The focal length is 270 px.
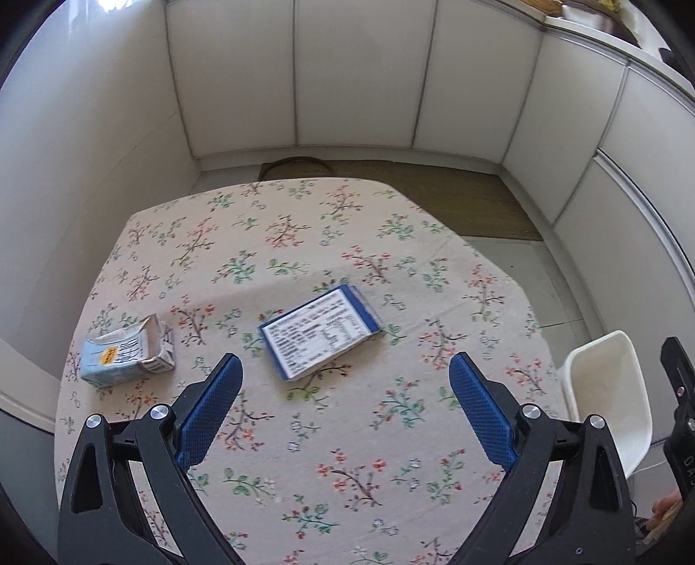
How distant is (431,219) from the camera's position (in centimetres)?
34.7

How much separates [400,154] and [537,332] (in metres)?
0.829

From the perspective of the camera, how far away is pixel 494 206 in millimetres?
831

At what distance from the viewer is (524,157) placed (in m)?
0.736

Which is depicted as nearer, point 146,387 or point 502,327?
point 146,387

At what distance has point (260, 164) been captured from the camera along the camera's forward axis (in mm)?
892

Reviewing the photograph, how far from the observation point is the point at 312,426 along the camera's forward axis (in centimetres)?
20.0

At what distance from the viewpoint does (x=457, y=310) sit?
27.2cm

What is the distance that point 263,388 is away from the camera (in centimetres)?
21.6

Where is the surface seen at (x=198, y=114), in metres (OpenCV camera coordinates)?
(-0.493, -0.563, 0.657)

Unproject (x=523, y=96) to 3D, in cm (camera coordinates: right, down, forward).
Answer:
(63.4, -67.6, 62.3)

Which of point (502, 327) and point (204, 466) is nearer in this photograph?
point (204, 466)

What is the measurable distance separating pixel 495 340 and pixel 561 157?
2.430 ft

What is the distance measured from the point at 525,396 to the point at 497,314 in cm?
10.1

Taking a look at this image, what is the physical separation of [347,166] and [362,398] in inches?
33.72

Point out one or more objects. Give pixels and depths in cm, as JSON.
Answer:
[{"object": "crumpled light-blue carton", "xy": [126, 354], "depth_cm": 18.9}, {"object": "flat blue-and-white box", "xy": [322, 334], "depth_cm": 23.0}, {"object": "floral tablecloth", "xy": [304, 235], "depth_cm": 31.4}]

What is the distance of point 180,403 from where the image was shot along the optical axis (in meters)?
0.070

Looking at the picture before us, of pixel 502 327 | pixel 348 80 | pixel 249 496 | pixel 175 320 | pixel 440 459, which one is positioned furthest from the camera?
pixel 348 80
